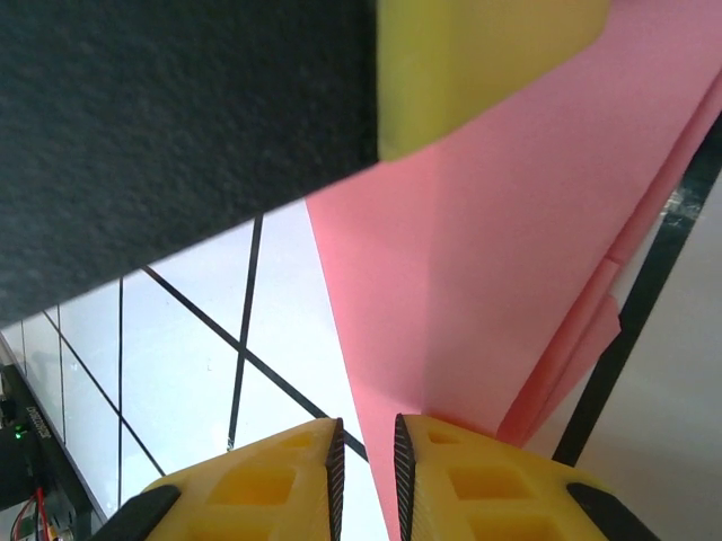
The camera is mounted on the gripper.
Self-check: in my camera frame, up or down to aim at the pink-red paper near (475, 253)?
(A) down (B) up
B
For alignment with the pink-red paper, is a rightward move of the end effector required?
(A) No (B) Yes
B
Tell me whether the jaws would still fall short of the pink-red paper once pushed 30 mm along their axis.
(A) No (B) Yes
A
